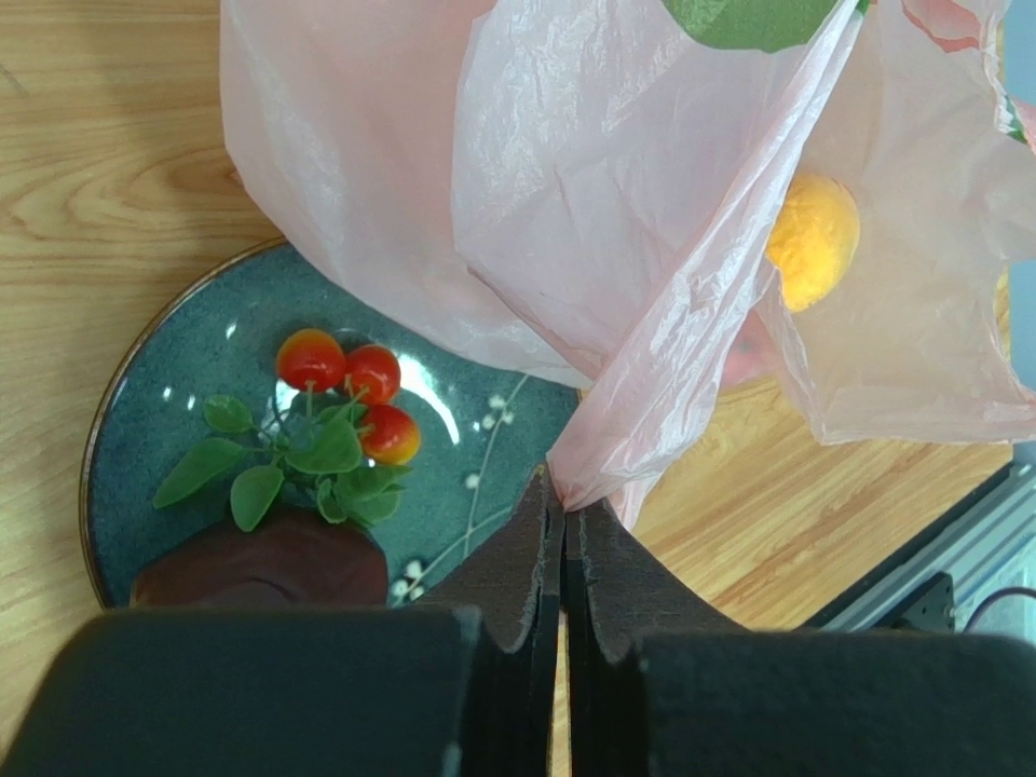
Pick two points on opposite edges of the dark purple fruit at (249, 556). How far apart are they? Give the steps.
Real size ≈ 7.2 cm
Edge pixels: (163, 556), (384, 556)
Size in pixels = 384 - 163 = 221 px
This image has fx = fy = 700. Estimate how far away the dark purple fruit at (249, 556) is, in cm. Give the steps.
Depth = focal length * real size / size in pixels = 700 * 7.2 / 221 = 22.8 cm
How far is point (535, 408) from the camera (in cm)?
34.9
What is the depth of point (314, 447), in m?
0.261
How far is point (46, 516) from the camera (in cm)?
25.2
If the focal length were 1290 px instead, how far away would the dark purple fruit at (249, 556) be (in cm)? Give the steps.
Depth = focal length * real size / size in pixels = 1290 * 7.2 / 221 = 42.0 cm
